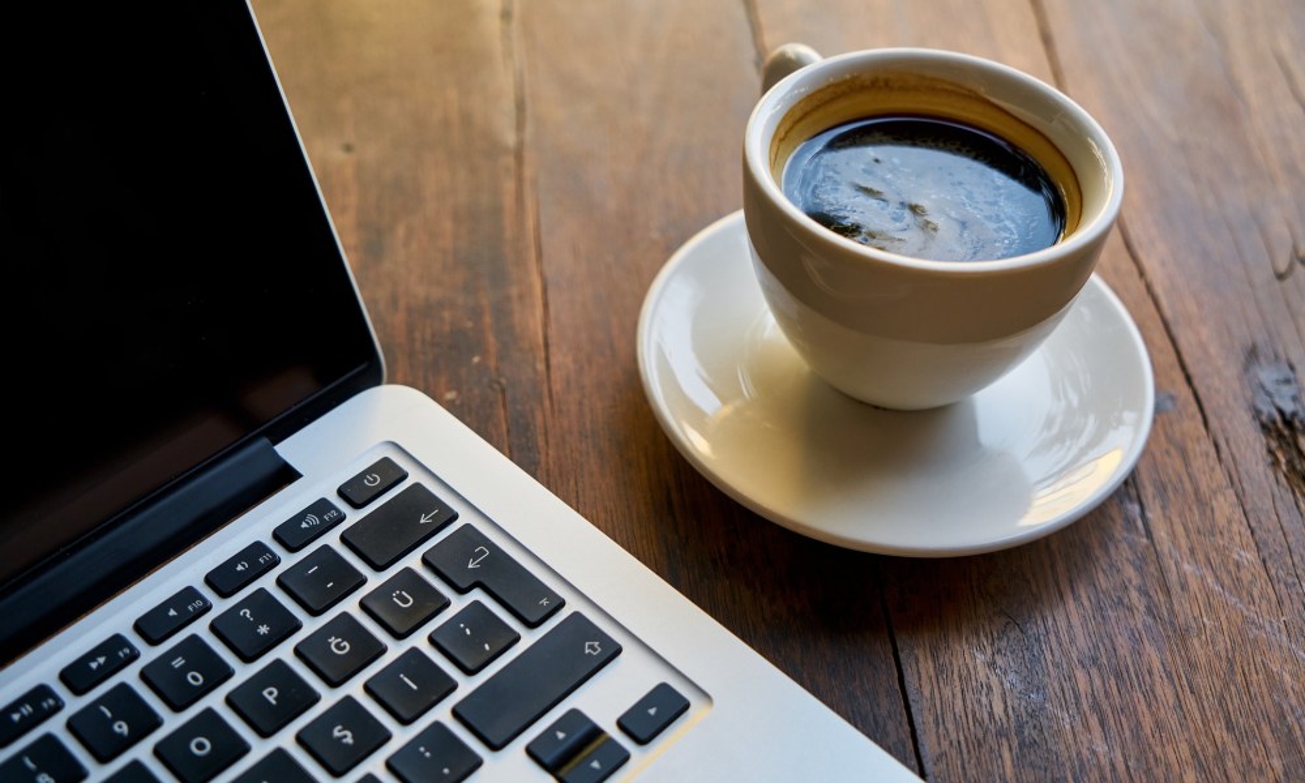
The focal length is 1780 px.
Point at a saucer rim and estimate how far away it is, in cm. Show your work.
Position in the image: (871, 543)
Edge pixels: (640, 371), (1129, 473)
Size in pixels = √((1129 - 640)² + (473 - 371)²) = 500 px
Physical size ≈ 13.2 cm
Distance from the camera = focal length · physical size / size in pixels = 1780 · 13.2 / 500 = 47.0 cm
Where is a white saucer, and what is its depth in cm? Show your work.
Position in the image: (873, 448)
Edge pixels: (642, 373), (1132, 463)
Size in pixels = √((1132 - 642)² + (463 - 373)²) = 498 px
Physical size ≈ 13.4 cm
Distance from the camera = focal length · physical size / size in pixels = 1780 · 13.4 / 498 = 47.9 cm
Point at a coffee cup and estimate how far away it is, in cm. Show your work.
Position in the image: (920, 217)
Edge pixels: (743, 167), (1095, 264)
Size in pixels = √((1095 - 743)² + (264 - 167)²) = 365 px
Physical size ≈ 9.5 cm
Distance from the camera = focal length · physical size / size in pixels = 1780 · 9.5 / 365 = 46.3 cm
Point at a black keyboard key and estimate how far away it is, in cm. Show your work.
Position in the image: (537, 680)
Edge pixels: (470, 728), (602, 632)
Size in pixels = √((602 - 470)² + (728 - 632)²) = 163 px
Physical size ≈ 3.7 cm
Distance from the camera = focal length · physical size / size in pixels = 1780 · 3.7 / 163 = 40.4 cm
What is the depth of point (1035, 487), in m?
0.461
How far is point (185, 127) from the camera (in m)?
0.404
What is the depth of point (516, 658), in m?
0.406
